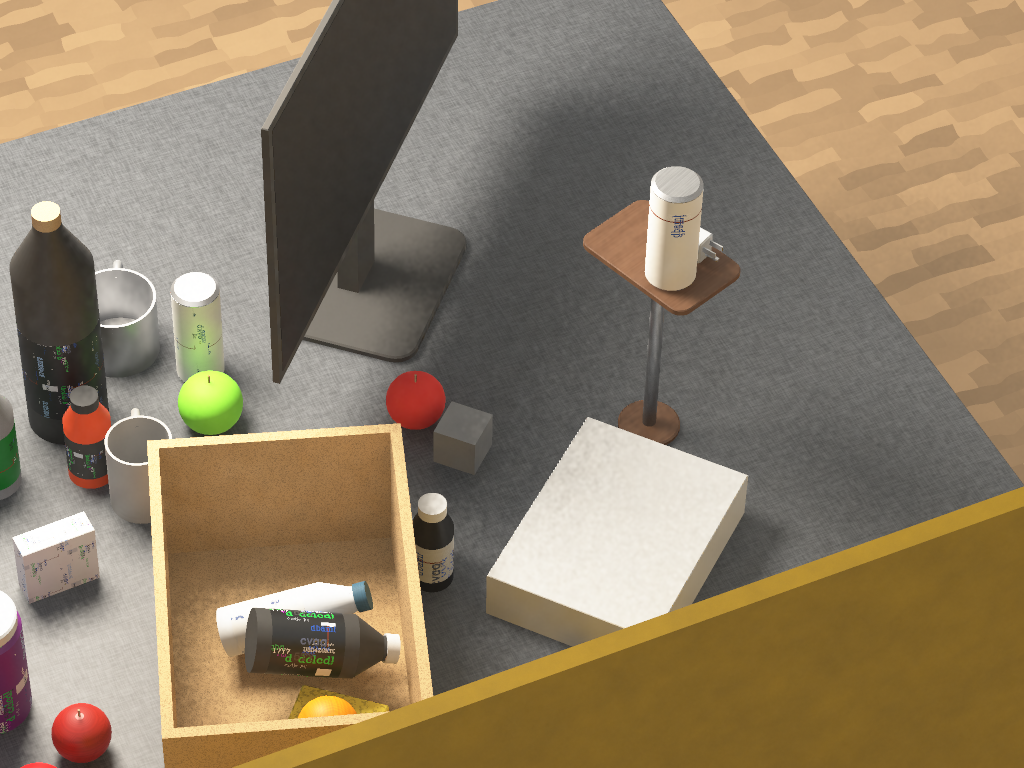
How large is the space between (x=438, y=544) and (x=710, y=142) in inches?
30.24

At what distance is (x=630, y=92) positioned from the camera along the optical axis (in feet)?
13.246

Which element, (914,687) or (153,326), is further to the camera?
(153,326)

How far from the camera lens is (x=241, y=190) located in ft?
12.819

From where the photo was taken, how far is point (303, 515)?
3504mm

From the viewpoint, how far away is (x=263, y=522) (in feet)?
11.500

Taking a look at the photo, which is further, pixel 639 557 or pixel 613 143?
pixel 613 143

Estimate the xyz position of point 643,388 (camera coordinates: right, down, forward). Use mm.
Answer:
(146, 5, 3705)

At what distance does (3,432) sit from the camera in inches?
138.09

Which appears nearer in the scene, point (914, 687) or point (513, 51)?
point (914, 687)

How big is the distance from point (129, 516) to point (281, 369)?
231 millimetres

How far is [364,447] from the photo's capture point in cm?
343.7

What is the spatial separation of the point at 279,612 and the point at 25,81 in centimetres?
192.2

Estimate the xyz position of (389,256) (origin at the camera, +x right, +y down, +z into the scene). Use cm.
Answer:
(-14.0, -14.6, 382.4)

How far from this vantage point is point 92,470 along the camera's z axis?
3567 millimetres

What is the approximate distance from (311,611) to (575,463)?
365 mm

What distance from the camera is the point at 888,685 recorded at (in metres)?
3.038
